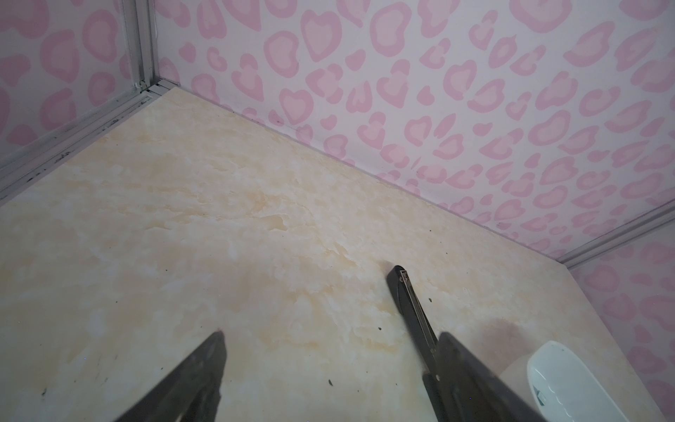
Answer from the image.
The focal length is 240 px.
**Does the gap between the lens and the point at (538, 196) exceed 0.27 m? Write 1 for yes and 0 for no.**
1

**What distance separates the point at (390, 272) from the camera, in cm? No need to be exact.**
It's 38 cm away.

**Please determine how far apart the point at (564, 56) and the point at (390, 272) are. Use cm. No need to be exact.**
47 cm

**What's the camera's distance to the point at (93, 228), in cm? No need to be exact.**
Somewhere near 26 cm.

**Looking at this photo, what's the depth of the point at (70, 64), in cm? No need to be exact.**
Depth: 35 cm.

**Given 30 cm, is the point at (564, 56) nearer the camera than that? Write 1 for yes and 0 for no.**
0

